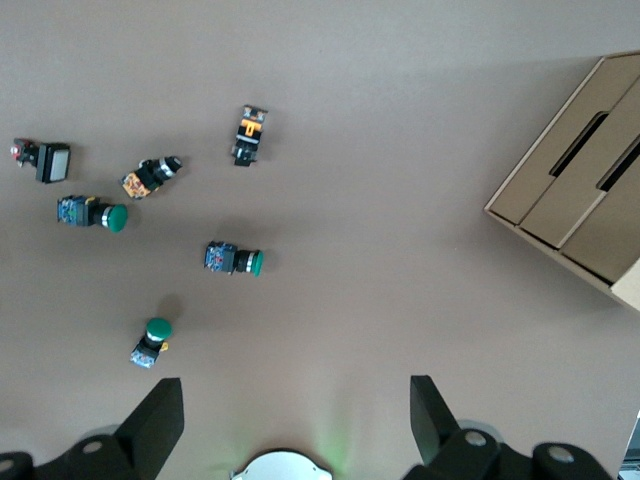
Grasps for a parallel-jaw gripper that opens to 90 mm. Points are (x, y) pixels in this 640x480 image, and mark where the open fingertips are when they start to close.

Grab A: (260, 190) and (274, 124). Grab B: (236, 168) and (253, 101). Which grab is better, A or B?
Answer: B

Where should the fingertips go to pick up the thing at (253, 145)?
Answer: [[231, 131], [268, 144]]

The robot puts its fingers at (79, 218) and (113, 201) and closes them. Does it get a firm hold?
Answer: No

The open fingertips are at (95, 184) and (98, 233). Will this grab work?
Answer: Yes

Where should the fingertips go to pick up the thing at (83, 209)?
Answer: [[96, 190], [96, 228]]

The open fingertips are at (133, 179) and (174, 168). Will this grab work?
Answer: No

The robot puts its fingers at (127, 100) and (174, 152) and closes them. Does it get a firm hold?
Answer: No

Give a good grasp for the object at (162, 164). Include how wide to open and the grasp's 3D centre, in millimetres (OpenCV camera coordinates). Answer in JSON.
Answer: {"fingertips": [[138, 156], [169, 190]], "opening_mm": 58, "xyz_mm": [-226, -91, 517]}

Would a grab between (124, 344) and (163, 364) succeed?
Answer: Yes

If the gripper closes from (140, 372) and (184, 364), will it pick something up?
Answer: No

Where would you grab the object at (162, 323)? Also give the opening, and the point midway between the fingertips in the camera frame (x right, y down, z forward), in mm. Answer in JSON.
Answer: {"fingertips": [[126, 334], [181, 347]], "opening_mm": 86, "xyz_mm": [-265, 156, 606]}

